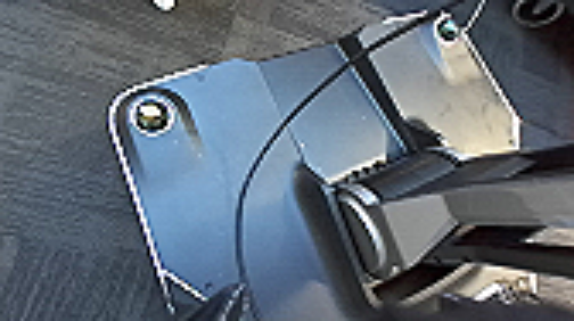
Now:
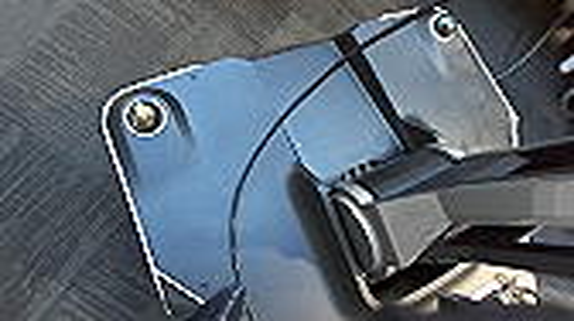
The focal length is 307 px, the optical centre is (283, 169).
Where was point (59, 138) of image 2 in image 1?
[61, 247]
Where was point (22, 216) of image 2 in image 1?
out of view
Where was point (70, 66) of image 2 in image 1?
[40, 168]
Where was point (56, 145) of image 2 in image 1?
[60, 255]
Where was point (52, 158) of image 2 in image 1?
[62, 270]
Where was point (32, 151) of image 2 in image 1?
[39, 271]
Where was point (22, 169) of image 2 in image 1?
[36, 292]
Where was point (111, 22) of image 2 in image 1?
[63, 103]
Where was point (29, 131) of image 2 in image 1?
[26, 252]
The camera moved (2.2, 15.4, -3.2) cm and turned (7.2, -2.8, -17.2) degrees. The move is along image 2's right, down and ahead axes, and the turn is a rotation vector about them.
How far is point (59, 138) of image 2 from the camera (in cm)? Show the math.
Same point in image 1: (61, 247)
Lens distortion: small
Without the rotation = (61, 247) rotated by (-7.2, 2.8, 17.2) degrees = (59, 218)
Shift in y = 218 - 138 = 80 px
Pixels from centre = 218 - 169 = 49 px
Depth = (focal length * move down - pixels from centre * move ahead) / shift = (307 * 15.4 - 49 * (-3.2)) / 80 = (4727.8 - (-156.8)) / 80 = 4884.6 / 80 = 61.1 cm
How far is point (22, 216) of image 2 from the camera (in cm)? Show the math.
Same point in image 1: out of view, so can't triangulate
Estimated depth ≈ 56.7 cm
